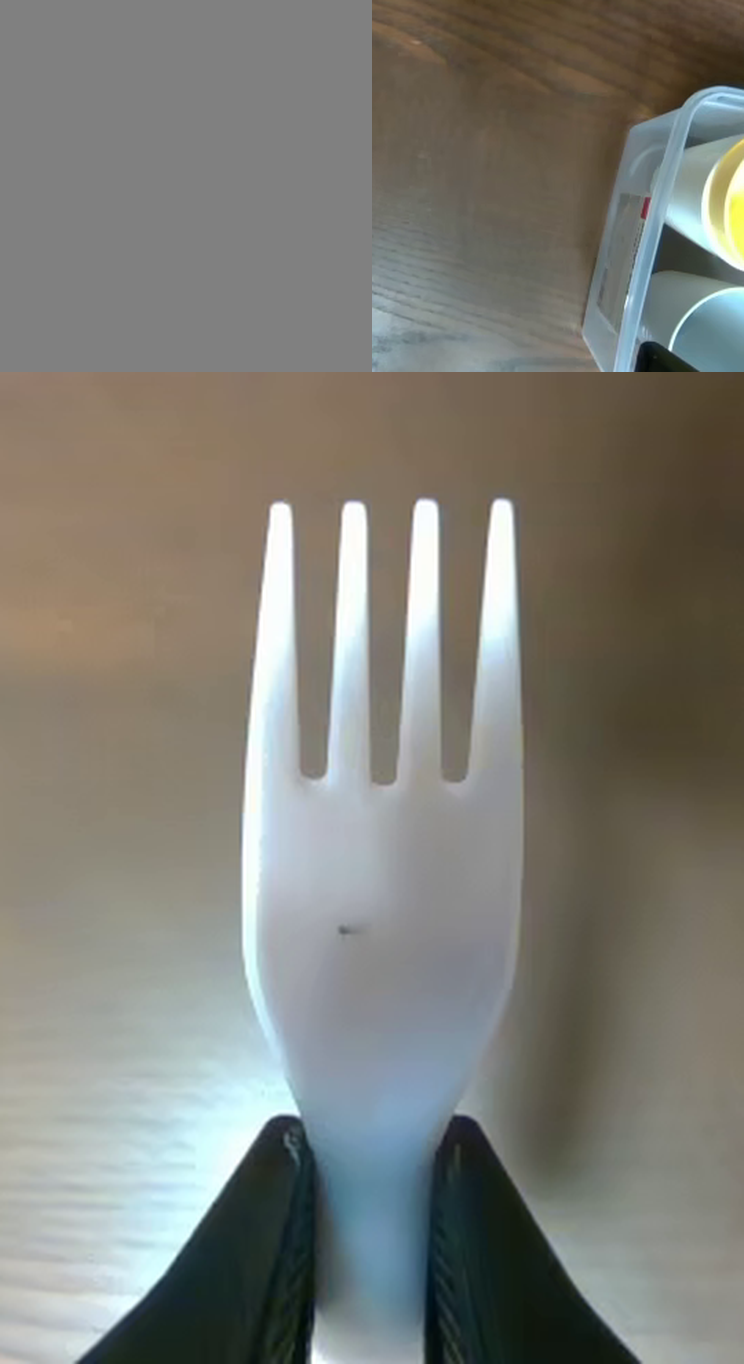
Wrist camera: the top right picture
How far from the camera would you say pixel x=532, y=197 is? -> 32.0 cm
